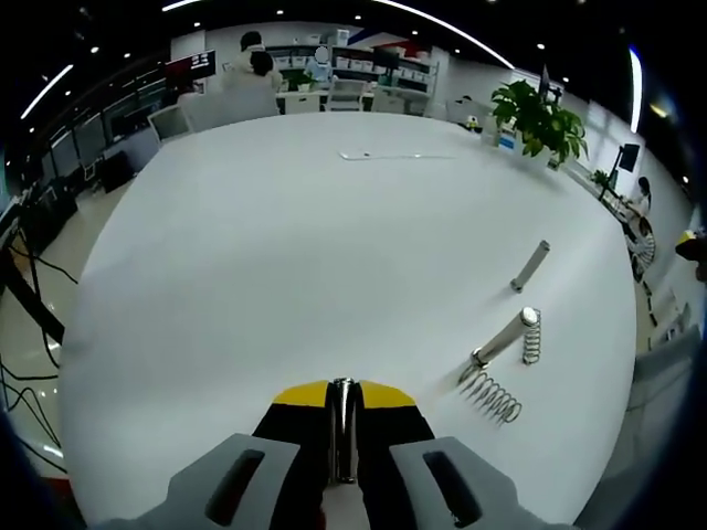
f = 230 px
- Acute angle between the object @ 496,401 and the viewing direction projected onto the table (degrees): 51
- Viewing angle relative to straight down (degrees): 45
